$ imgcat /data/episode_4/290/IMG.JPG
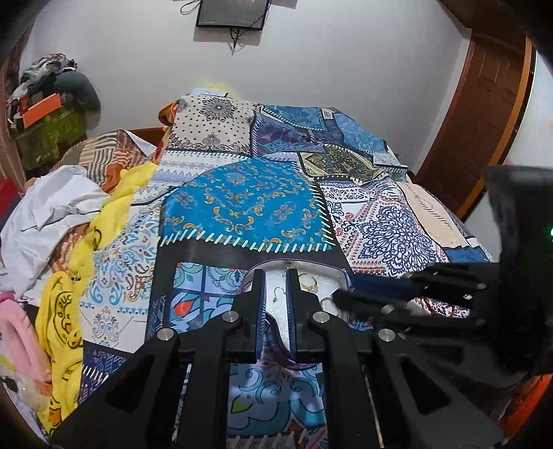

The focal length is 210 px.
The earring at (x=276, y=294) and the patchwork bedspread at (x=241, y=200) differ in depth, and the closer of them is the earring.
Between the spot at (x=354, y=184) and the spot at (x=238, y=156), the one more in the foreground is the spot at (x=354, y=184).
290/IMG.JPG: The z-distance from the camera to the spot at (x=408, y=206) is thirty-one centimetres.
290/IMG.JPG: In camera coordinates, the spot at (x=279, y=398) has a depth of twelve centimetres.
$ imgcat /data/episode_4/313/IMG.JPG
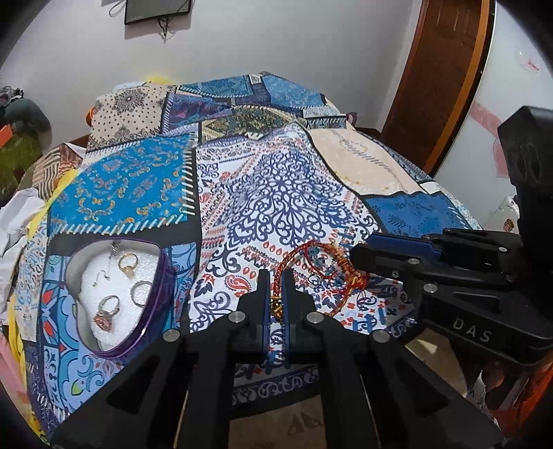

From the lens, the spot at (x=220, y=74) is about one hundred eleven centimetres away.
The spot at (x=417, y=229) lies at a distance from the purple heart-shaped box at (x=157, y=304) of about twenty-four centimetres.
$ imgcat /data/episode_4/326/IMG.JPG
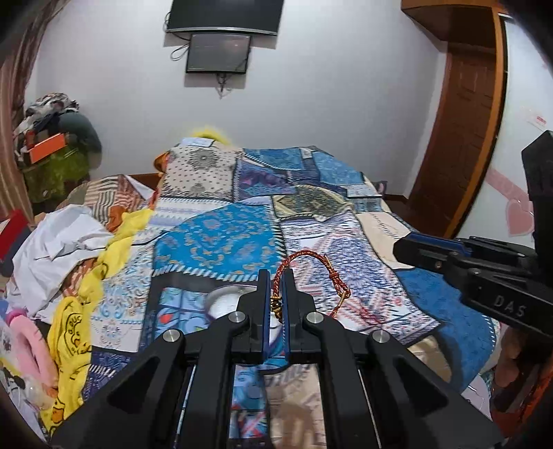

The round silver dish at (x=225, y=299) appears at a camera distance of twenty-five centimetres.
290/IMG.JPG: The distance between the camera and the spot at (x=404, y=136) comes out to one hundred sixty-eight centimetres.
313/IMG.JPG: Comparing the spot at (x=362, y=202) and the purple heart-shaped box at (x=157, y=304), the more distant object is the spot at (x=362, y=202).
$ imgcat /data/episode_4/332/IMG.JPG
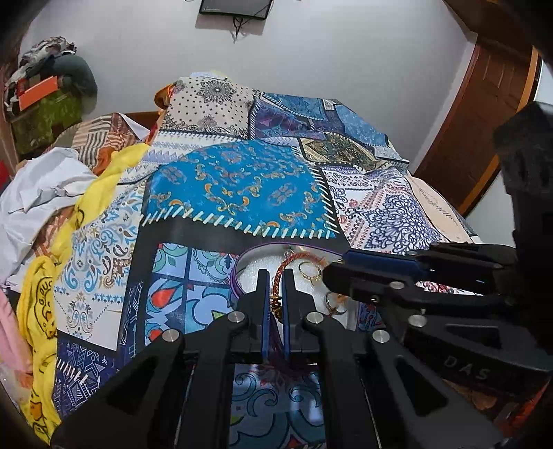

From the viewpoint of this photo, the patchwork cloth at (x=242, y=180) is twenty-six centimetres away.
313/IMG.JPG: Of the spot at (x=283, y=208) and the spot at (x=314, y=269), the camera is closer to the spot at (x=314, y=269).
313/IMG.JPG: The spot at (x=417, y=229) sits eighteen centimetres from the camera.
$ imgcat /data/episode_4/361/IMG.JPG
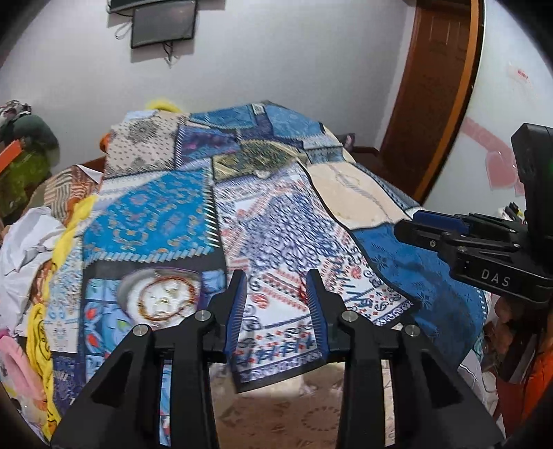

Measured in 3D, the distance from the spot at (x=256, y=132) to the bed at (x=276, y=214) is fifty-one centimetres.
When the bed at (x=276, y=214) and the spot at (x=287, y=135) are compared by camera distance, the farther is the spot at (x=287, y=135).
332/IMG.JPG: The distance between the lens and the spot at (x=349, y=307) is fourteen centimetres.
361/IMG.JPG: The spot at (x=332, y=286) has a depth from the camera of twenty centimetres.
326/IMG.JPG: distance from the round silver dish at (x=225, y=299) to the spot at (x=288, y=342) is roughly twenty centimetres
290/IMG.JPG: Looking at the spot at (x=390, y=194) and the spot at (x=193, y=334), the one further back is the spot at (x=390, y=194).
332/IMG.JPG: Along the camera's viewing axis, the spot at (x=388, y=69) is one hundred sixteen centimetres out.
